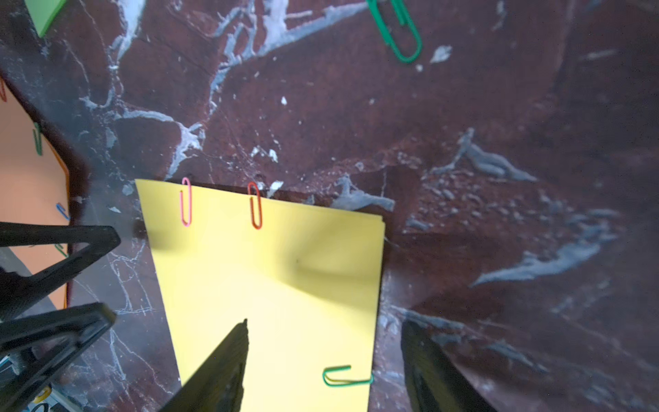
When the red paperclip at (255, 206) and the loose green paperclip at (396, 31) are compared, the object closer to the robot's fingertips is the red paperclip.
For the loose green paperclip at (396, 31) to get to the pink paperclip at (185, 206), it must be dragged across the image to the left.
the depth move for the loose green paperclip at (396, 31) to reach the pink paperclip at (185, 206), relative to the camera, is farther
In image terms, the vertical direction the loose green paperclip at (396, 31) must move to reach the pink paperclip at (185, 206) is down.
